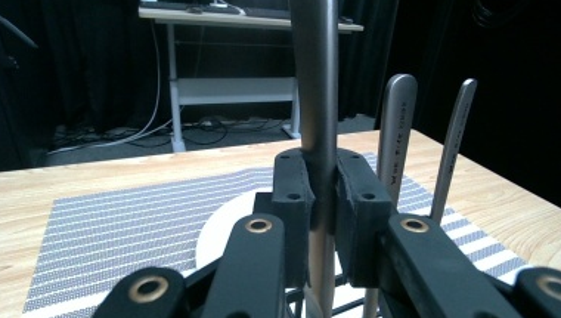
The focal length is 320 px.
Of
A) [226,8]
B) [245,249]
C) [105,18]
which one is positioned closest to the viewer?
[245,249]

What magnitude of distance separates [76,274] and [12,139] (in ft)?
3.996

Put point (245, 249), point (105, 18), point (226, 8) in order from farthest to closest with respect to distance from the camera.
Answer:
point (105, 18) > point (226, 8) > point (245, 249)

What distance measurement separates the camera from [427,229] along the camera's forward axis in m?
0.070

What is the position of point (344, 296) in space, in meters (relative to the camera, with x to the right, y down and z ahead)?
(0.054, 0.116, 0.268)

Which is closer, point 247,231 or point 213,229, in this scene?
point 247,231

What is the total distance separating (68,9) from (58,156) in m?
0.725

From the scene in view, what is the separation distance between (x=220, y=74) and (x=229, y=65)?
0.075 metres

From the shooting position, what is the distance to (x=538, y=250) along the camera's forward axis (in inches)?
13.74

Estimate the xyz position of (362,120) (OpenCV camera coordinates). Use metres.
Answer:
(0.652, -0.305, 2.541)

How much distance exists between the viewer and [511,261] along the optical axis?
33.1cm

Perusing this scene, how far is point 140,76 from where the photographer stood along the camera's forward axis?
5.924 feet

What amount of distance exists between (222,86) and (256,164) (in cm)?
141.3

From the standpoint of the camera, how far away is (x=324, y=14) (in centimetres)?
7.9

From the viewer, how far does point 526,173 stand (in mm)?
1117

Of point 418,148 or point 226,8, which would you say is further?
point 226,8

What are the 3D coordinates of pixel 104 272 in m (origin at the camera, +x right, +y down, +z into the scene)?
(-0.153, 0.099, 0.280)

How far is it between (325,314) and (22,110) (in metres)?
1.575

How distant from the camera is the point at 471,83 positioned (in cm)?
12.3

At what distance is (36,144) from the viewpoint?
4.570 feet

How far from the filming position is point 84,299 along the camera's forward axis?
25.6 centimetres

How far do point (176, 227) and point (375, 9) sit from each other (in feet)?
7.577

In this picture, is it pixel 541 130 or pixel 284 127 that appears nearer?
pixel 541 130
